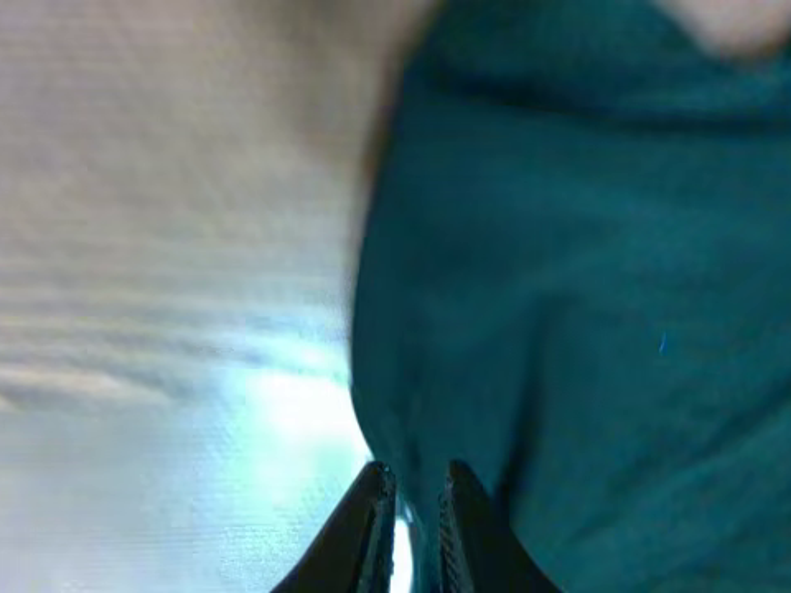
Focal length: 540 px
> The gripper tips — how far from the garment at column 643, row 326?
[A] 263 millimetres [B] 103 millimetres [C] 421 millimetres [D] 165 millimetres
[D]
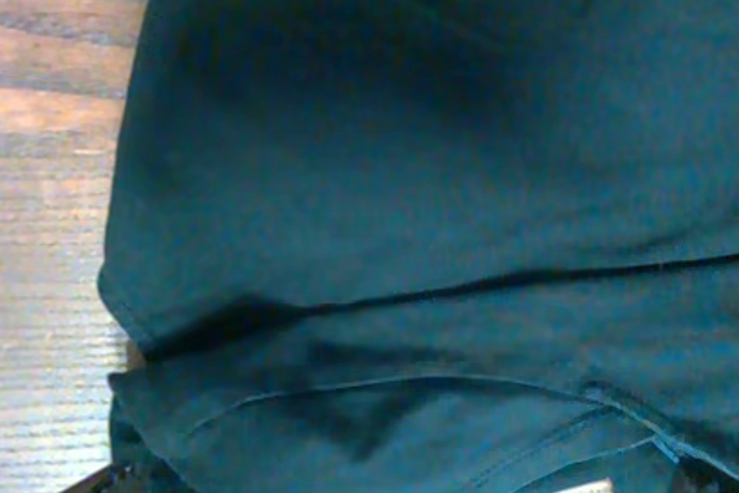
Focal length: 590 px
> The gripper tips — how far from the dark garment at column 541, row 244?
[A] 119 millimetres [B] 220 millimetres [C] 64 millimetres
[A]
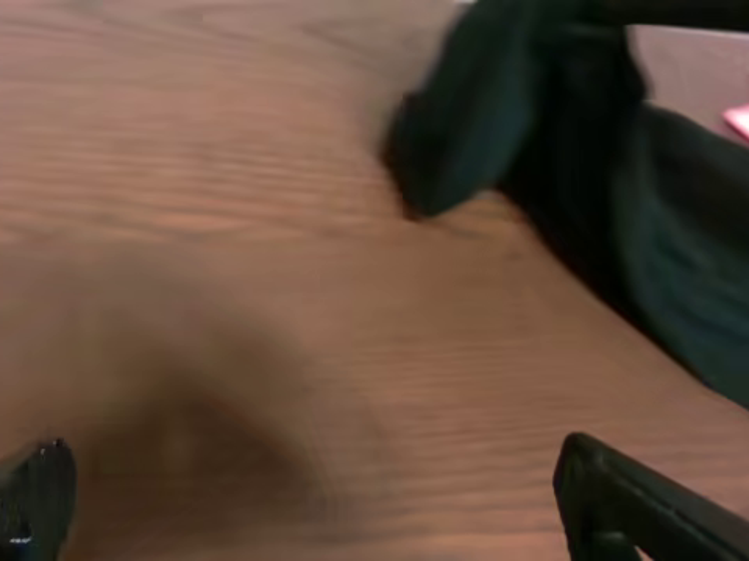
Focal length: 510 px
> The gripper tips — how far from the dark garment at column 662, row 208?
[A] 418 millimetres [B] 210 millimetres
[A]
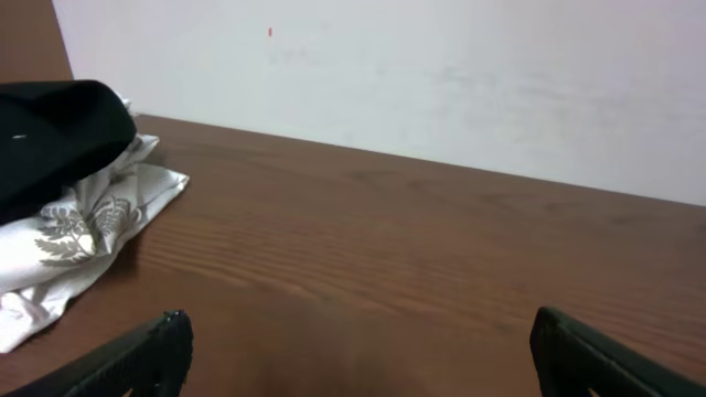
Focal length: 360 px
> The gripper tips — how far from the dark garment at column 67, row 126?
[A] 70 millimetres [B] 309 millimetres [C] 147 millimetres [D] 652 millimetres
[B]
